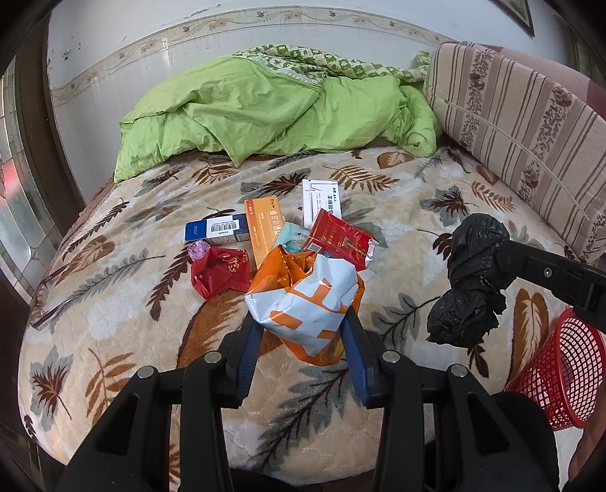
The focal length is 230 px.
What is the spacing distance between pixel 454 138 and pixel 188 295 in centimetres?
88.3

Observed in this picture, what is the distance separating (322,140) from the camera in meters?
0.612

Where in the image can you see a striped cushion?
[523, 125]

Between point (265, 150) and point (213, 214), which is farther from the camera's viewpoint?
point (265, 150)

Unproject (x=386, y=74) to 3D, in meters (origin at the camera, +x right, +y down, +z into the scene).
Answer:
(0.309, -0.648, 0.624)

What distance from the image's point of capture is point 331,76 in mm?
677

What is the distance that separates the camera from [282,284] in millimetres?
105

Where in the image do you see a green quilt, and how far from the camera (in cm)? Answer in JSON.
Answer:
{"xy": [265, 114], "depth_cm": 53.4}

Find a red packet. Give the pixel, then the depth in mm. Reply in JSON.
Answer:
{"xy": [337, 238], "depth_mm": 266}

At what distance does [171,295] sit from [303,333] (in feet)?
0.747

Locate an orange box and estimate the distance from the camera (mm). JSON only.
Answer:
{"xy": [263, 227], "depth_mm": 291}

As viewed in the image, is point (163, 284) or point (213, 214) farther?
point (213, 214)

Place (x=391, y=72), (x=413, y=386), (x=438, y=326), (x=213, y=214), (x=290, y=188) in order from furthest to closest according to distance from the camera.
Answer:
1. (x=391, y=72)
2. (x=290, y=188)
3. (x=213, y=214)
4. (x=438, y=326)
5. (x=413, y=386)

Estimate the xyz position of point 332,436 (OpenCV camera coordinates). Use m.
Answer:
(0.025, 0.153, 0.148)

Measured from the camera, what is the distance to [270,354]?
20.1 centimetres

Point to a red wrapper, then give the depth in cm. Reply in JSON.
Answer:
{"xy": [218, 271], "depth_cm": 25.0}

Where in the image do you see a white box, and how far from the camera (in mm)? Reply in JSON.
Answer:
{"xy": [322, 201], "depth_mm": 316}

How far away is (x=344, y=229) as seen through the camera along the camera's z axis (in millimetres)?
275

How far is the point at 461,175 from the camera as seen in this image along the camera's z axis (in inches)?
19.75

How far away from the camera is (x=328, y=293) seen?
9.6cm

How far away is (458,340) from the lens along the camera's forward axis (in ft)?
0.369

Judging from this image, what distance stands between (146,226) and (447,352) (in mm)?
515

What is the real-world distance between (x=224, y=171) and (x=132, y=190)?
0.289m
